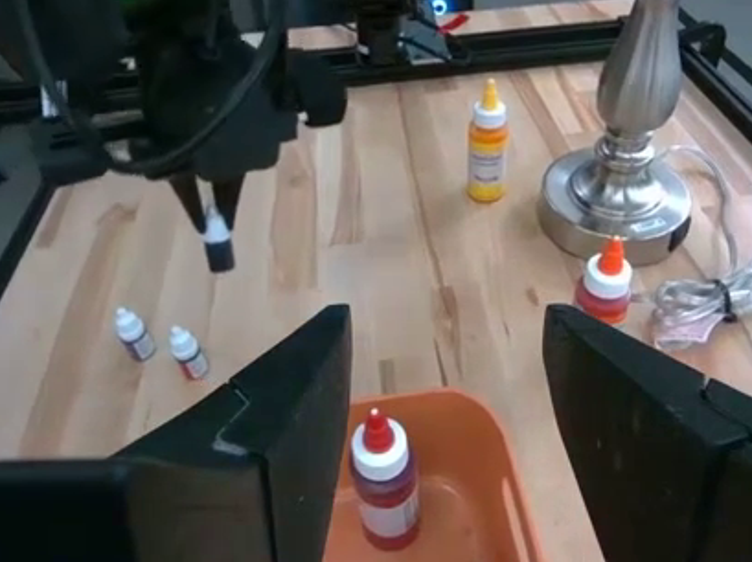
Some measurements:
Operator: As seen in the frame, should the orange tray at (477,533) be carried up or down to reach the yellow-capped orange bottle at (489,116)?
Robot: up
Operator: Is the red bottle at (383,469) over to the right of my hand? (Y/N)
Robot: N
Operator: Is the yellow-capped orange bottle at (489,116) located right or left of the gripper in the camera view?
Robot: right
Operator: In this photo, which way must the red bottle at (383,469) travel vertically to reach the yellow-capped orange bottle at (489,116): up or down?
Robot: up
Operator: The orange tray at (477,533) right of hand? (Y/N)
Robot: Y
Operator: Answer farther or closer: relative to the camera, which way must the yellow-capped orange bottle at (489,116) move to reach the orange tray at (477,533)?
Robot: closer
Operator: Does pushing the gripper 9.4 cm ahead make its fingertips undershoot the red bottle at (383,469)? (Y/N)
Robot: Y
